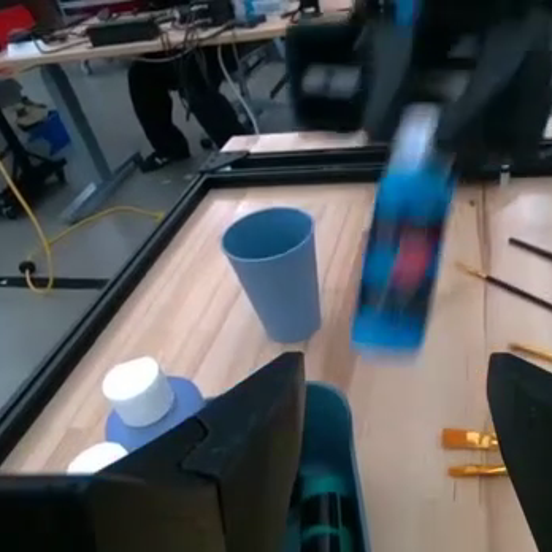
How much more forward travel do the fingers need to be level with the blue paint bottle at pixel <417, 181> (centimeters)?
11.0 centimeters

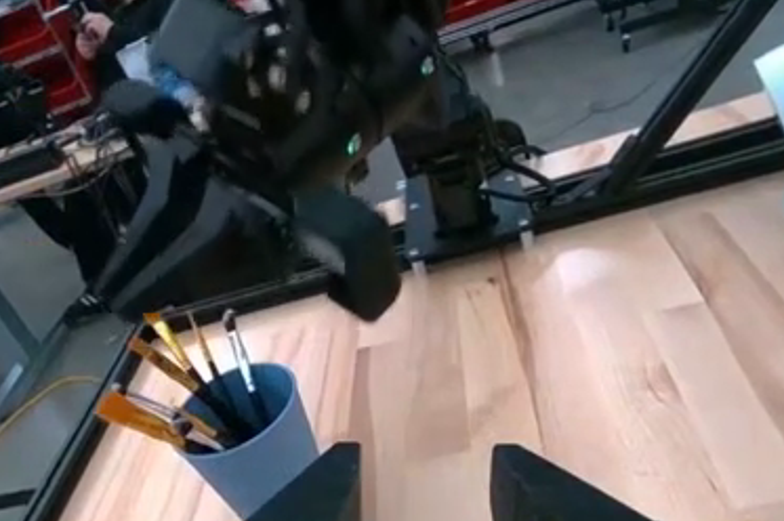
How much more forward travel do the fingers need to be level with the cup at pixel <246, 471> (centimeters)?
24.0 centimeters

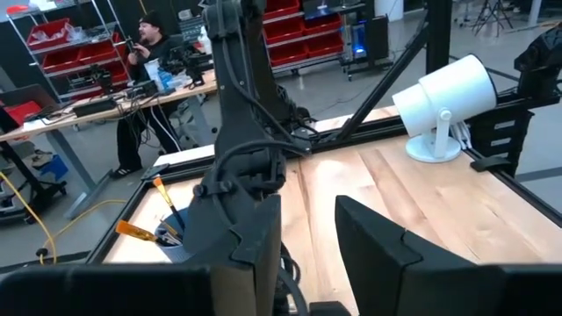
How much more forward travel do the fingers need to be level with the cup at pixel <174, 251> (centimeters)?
20.3 centimeters

